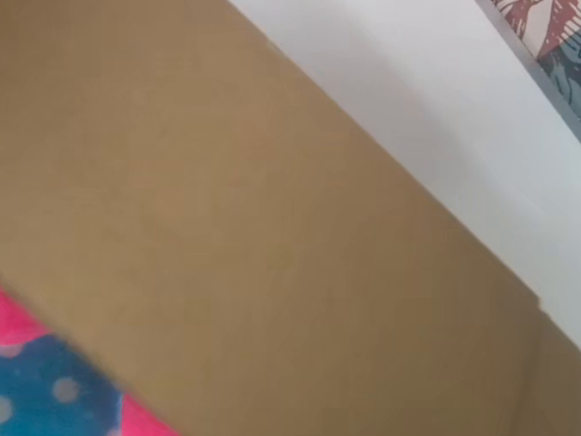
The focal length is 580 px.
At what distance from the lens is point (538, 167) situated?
13.96 inches

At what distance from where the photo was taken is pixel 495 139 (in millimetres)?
347

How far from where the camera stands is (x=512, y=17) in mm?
401

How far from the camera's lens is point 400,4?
346 mm

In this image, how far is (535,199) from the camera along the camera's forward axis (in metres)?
0.347

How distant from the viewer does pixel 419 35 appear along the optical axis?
0.346 metres

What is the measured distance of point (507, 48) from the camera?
0.370 meters
